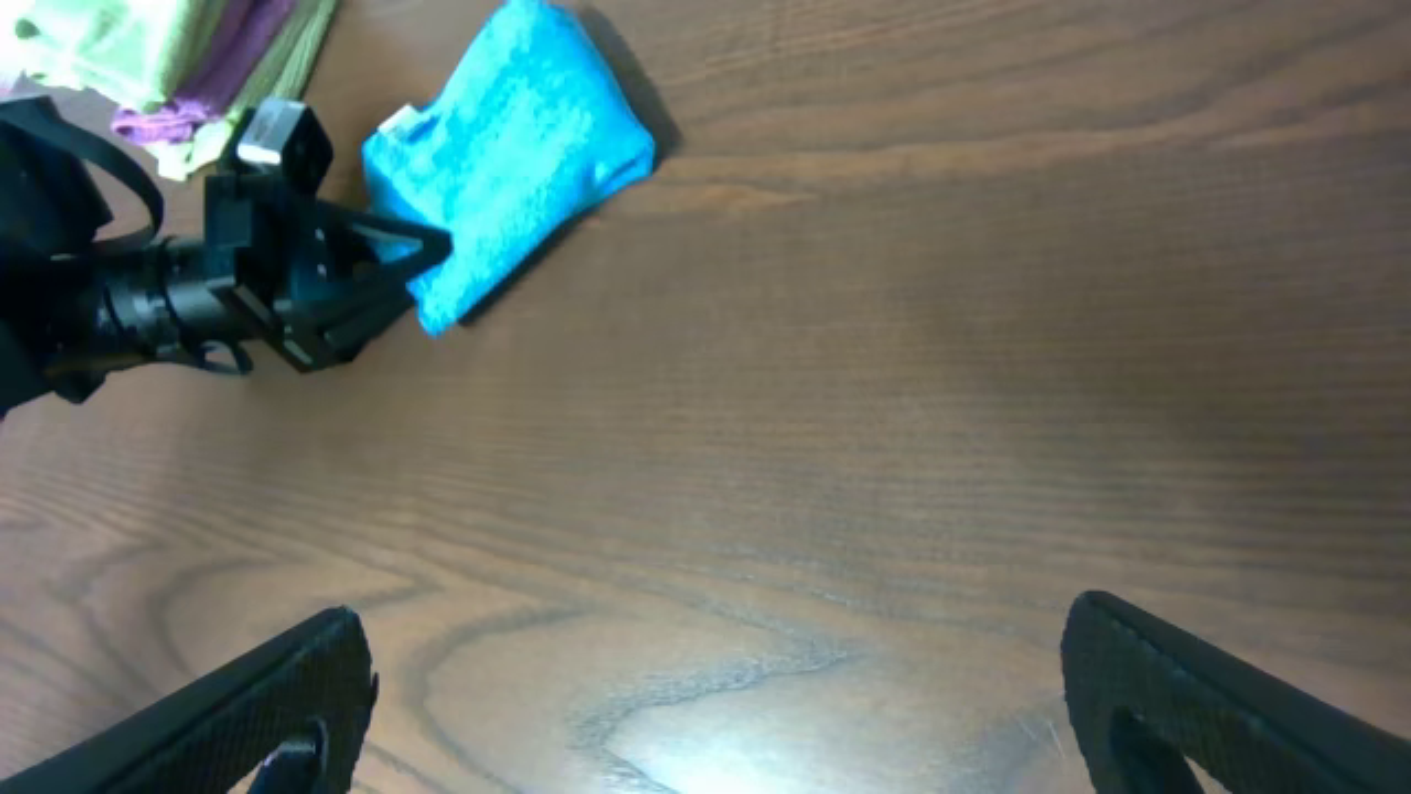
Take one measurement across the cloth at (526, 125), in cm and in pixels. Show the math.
Physical size ≈ 13.2 cm
Endpoints: (404, 220), (607, 64)
Size in pixels = √((607 - 404)² + (220 - 64)²) = 256 px
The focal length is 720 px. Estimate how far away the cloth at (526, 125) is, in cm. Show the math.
Distance from the camera = focal length · physical size / size in pixels = 720 · 13.2 / 256 = 37.1 cm
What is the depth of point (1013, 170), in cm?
27.1
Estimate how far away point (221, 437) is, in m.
0.43
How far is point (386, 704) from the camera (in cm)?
31.9
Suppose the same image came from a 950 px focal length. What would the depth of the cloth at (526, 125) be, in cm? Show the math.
Distance from the camera = focal length · physical size / size in pixels = 950 · 13.2 / 256 = 49.0 cm
